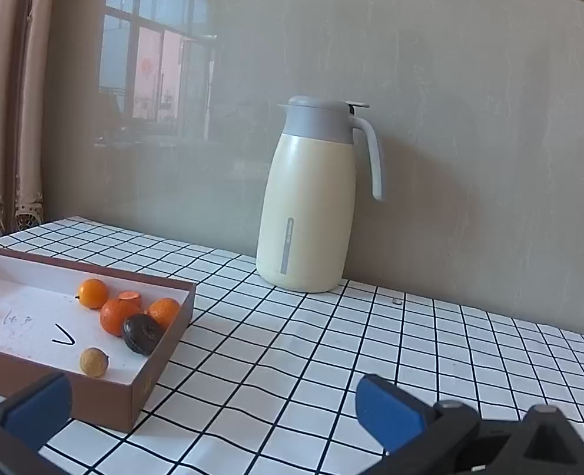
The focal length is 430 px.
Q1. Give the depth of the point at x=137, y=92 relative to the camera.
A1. 775mm

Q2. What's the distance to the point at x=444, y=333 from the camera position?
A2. 560mm

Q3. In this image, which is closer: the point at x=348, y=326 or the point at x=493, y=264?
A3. the point at x=348, y=326

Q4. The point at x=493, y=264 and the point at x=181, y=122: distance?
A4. 589mm

